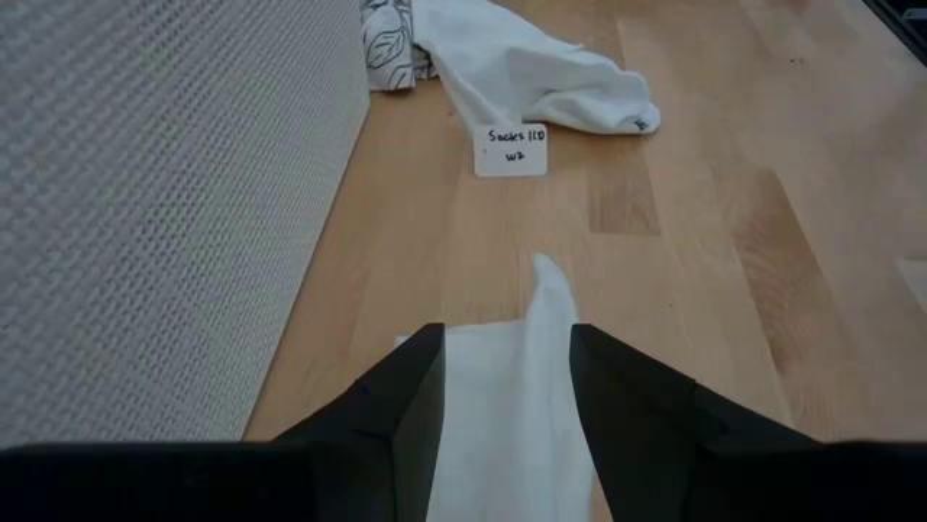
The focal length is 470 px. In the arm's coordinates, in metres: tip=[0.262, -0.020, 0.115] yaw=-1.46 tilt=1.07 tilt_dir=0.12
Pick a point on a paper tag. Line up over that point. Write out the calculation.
Paper tag: at (510, 145)
Going straight down, the gripper lands at: (495, 478)
Offset right in the picture ≈ 0.018 m
Offset up in the picture ≈ 0.212 m
Picture right, in the arm's axes = (cos(yaw), sin(yaw)) = (cos(-1.46), sin(-1.46)) = (0.111, -0.994)
Picture up, in the arm's axes = (-sin(yaw), cos(yaw)) = (0.994, 0.111)
Move = offset right × picture right + offset up × picture up = 0.018 × (0.111, -0.994) + 0.212 × (0.994, 0.111) = (0.213, 0.006) m
Target = tip + move = (0.262, -0.020) + (0.213, 0.006) = (0.475, -0.014) m
Length of the move = √(0.213² + 0.006²) = 0.213 m
Lined up already (within 0.02 m)? 0.213 ≥ 0.02, so no
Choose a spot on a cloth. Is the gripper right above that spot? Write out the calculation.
Cloth: at (513, 471)
Going straight down, the gripper lands at: (495, 478)
Offset right in the picture ≈ 0.007 m
Offset up in the picture ≈ 0.003 m
Picture right, in the arm's axes = (cos(yaw), sin(yaw)) = (cos(-1.46), sin(-1.46)) = (0.111, -0.994)
Picture up, in the arm's axes = (-sin(yaw), cos(yaw)) = (0.994, 0.111)
Move = offset right × picture right + offset up × picture up = 0.007 × (0.111, -0.994) + 0.003 × (0.994, 0.111) = (0.004, -0.007) m
Target = tip + move = (0.262, -0.020) + (0.004, -0.007) = (0.266, -0.027) m
Length of the move = √(0.004² + (-0.007)²) = 0.008 m
Lined up (within 0.02 m)? 0.008 < 0.02, so yes
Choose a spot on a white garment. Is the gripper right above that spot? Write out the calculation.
White garment: at (519, 77)
Going straight down, the gripper lands at: (495, 478)
Offset right in the picture ≈ 0.024 m
Offset up in the picture ≈ 0.254 m
Picture right, in the arm's axes = (cos(yaw), sin(yaw)) = (cos(-1.46), sin(-1.46)) = (0.111, -0.994)
Picture up, in the arm's axes = (-sin(yaw), cos(yaw)) = (0.994, 0.111)
Move = offset right × picture right + offset up × picture up = 0.024 × (0.111, -0.994) + 0.254 × (0.994, 0.111) = (0.255, 0.004) m
Target = tip + move = (0.262, -0.020) + (0.255, 0.004) = (0.517, -0.016) m
Length of the move = √(0.255² + 0.004²) = 0.255 m
Lined up (within 0.02 m)? 0.255 ≥ 0.02, so no
